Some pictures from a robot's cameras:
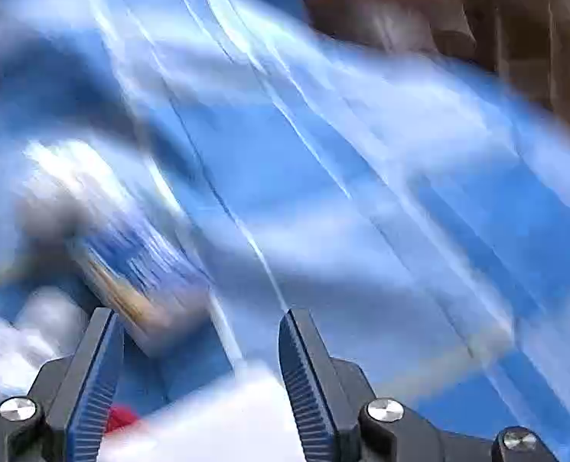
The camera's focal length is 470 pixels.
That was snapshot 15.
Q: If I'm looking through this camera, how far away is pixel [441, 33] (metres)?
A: 0.938 meters
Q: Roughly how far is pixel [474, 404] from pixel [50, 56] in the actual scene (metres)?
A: 0.461 meters
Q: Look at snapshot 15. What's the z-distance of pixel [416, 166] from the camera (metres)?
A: 0.385 meters
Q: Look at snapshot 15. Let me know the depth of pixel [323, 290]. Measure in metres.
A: 0.283 meters
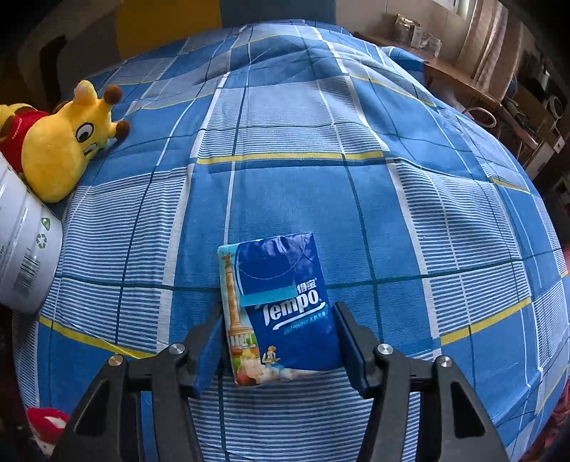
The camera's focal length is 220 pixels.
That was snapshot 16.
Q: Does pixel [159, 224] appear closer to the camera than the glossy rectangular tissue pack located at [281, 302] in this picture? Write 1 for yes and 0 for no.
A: 0
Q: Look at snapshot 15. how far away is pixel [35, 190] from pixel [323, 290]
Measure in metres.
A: 0.192 meters
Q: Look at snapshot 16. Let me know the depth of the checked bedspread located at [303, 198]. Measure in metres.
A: 0.153 meters
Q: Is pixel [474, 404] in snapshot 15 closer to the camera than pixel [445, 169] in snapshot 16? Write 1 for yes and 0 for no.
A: 0
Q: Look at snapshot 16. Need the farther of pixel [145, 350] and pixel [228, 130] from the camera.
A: pixel [228, 130]
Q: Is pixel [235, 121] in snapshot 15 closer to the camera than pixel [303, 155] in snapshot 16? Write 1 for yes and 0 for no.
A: 0
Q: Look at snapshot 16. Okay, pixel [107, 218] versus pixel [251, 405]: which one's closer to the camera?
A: pixel [251, 405]
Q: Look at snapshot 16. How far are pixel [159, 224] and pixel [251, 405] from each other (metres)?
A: 0.137 meters
